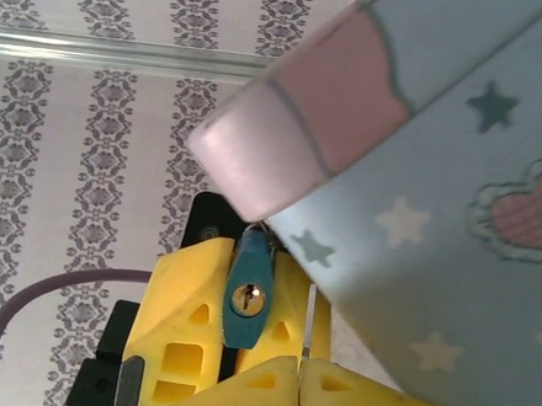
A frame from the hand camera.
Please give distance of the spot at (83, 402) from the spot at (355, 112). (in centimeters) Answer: 15.7 cm
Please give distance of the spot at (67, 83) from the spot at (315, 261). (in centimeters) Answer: 84.2 cm
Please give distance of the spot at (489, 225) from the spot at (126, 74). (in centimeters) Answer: 84.1 cm
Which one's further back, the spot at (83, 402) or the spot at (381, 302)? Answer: The spot at (83, 402)
